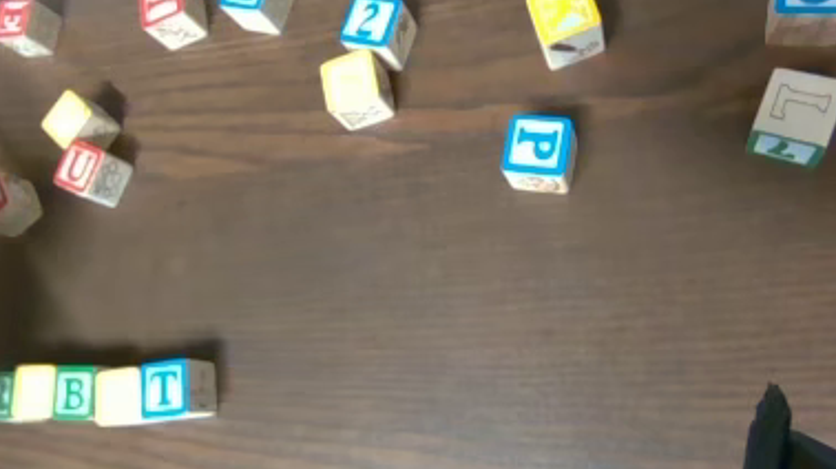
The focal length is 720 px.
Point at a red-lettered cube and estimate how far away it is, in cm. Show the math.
Location: (93, 173)
Endpoints: (63, 160), (126, 188)
Apparent size = √((126 − 63)² + (188 − 160)²) = 69 px
Actual size ≈ 4.1 cm
Depth = focal length × actual size / apparent size = 720 × 4.1 / 69 = 42.8 cm
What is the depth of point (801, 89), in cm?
30.7
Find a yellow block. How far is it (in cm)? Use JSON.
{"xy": [565, 16], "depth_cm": 35.2}
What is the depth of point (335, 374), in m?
0.387
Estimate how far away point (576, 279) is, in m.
0.353
